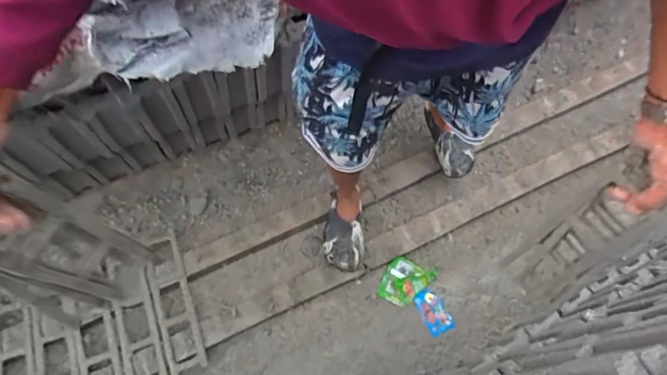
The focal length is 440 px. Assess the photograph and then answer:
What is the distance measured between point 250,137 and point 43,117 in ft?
2.068

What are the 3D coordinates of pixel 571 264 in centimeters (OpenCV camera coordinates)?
(39.1, 12.7, 72.0)

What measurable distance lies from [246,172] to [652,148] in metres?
1.099

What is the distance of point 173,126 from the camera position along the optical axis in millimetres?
1146

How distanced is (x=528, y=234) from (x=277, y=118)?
892 mm

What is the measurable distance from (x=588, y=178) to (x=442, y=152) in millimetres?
595

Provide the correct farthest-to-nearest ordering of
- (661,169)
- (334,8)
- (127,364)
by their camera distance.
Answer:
(127,364), (661,169), (334,8)

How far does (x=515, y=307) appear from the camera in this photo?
1.272 metres

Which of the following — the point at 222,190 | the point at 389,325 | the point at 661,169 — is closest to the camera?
the point at 661,169

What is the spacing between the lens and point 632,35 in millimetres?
1790

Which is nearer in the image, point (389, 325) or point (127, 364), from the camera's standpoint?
point (127, 364)

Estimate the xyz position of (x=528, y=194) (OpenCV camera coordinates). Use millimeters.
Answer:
(633, 22, 1420)

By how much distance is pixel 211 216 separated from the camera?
131.5 cm

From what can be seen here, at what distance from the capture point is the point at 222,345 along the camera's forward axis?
3.779ft

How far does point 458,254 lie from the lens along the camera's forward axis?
1331 mm

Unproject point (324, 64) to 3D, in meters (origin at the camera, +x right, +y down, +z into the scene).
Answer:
(-0.013, -0.185, 0.662)

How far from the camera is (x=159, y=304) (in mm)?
1140

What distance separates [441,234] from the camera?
1327mm

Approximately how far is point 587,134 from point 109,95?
4.873ft

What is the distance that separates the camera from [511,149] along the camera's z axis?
58.40 inches

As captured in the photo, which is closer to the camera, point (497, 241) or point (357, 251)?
point (357, 251)

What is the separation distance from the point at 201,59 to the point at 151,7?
126mm

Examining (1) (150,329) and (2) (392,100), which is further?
(1) (150,329)
